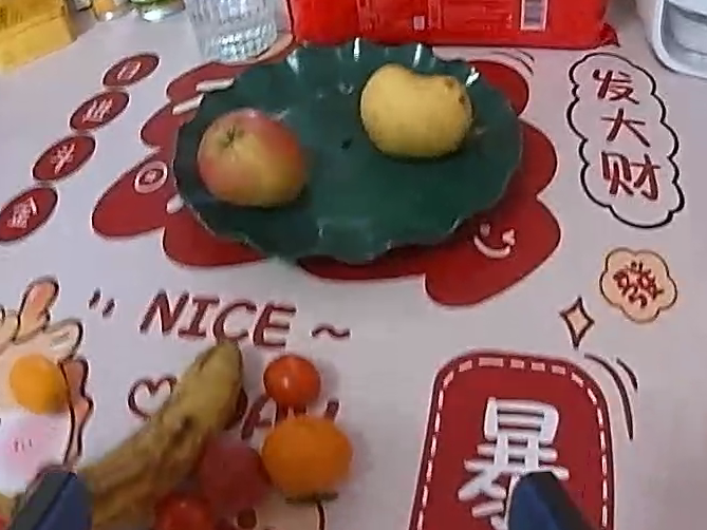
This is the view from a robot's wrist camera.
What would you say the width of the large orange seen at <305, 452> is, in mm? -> 41 mm.
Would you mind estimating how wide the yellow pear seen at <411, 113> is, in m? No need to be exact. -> 0.07 m.
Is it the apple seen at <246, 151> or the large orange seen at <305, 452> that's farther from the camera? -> The apple.
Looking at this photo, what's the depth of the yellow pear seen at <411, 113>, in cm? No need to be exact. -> 39 cm.
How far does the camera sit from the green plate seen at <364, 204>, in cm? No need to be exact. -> 41 cm.
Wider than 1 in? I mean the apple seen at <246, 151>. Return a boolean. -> True
